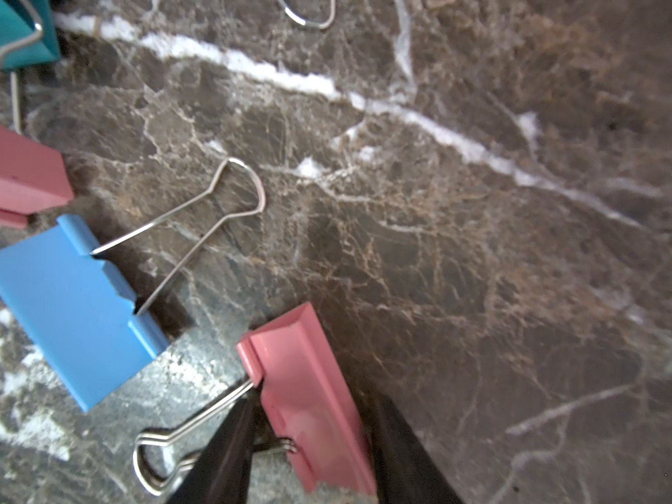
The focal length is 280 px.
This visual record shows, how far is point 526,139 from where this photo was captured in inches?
3.85

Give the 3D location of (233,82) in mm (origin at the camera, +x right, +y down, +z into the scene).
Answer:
(-34, -52, 90)

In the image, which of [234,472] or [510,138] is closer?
[234,472]

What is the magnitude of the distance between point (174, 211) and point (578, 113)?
0.441ft

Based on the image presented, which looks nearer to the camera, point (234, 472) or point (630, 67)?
point (234, 472)

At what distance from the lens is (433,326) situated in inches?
3.92

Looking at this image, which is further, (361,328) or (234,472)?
(361,328)

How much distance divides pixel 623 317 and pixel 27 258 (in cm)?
19.0

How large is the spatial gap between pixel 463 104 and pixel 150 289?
119 mm

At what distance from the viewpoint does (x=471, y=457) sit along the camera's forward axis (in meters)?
0.10

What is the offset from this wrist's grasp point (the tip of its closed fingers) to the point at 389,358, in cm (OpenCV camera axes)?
(2.7, -1.7, 0.4)

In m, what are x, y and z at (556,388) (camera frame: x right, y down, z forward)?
(0.074, 0.043, 0.104)

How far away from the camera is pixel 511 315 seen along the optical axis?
0.10 metres

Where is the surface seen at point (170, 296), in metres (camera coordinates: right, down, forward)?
(-0.058, 0.015, 0.093)

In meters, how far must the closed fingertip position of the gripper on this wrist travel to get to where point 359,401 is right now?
0.02

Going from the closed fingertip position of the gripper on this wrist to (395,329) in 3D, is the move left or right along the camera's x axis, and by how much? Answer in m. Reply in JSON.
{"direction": "right", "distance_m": 0.029}

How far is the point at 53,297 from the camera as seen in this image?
7.6cm

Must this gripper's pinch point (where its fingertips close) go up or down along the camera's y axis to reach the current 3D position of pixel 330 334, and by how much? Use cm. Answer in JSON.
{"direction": "up", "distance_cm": 2.4}

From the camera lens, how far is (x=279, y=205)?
93 mm

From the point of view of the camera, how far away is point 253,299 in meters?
0.10

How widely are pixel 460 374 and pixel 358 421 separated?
39 mm

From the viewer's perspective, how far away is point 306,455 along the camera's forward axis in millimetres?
92

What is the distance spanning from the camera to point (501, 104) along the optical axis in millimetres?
97

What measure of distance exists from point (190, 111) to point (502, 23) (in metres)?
0.10

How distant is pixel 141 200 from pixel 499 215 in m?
0.12
